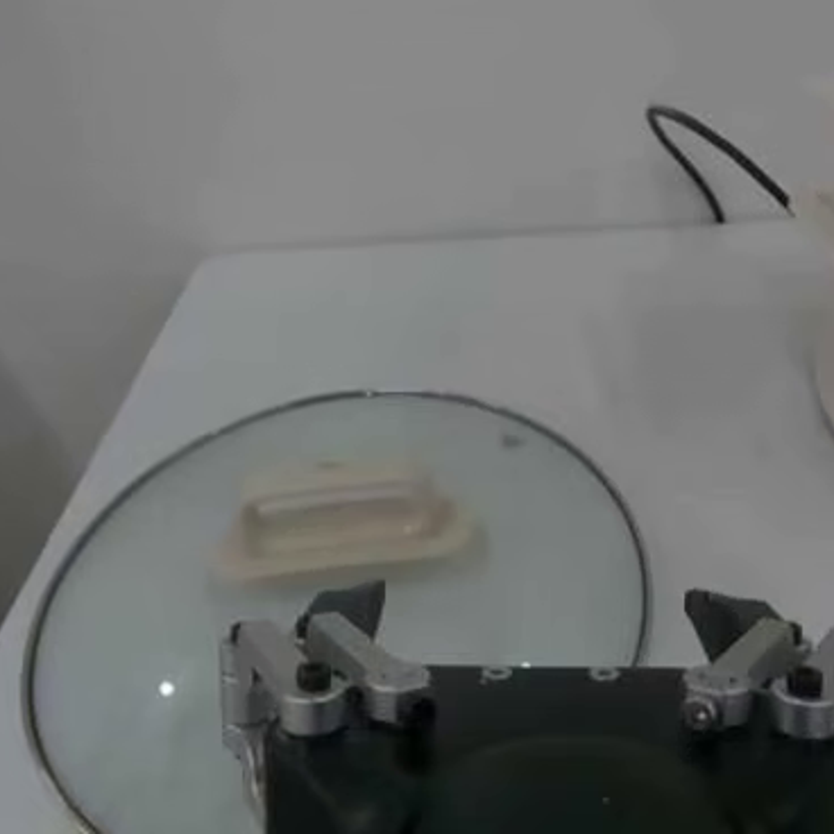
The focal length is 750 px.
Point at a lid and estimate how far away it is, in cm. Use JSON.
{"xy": [526, 594], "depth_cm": 34.9}
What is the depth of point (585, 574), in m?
0.358
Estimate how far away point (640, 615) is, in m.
0.339
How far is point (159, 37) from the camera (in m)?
0.540
